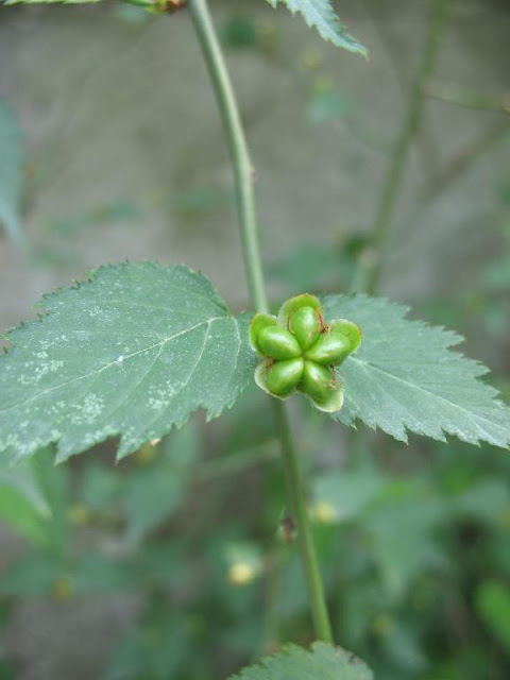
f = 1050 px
Width across the green seed capsule cluster, please.
11 mm
How far is the green fruit @ (329, 349) away from the green seed capsule cluster @ (303, 352)?
3 mm
Give me the range from the camera to the green fruit @ (329, 349).
104 mm
Report the depth value at the green seed capsule cluster.
105 mm
